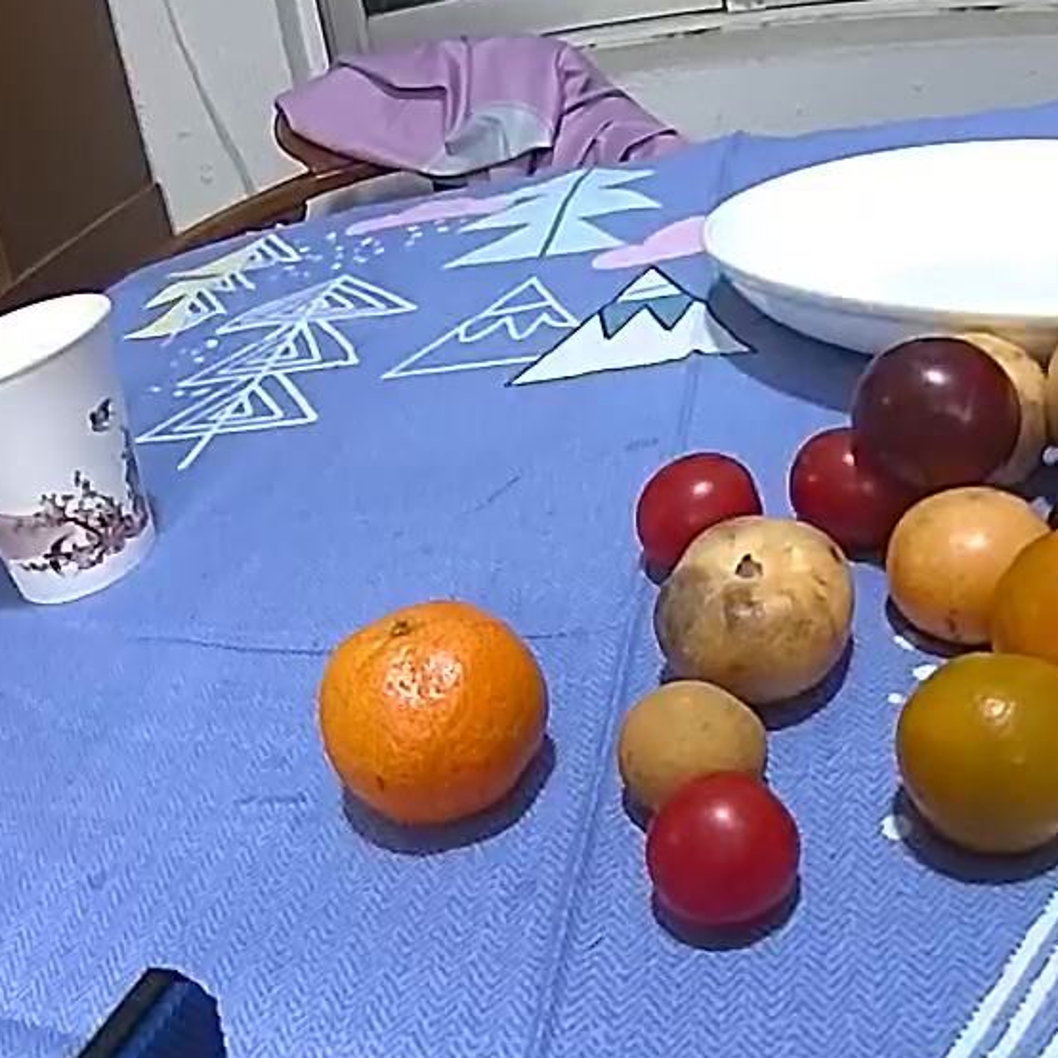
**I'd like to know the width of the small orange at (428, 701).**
Approximately 4.6cm.

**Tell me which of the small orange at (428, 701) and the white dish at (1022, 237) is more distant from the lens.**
I think the white dish.

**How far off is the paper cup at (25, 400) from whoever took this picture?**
Approximately 29.9cm.

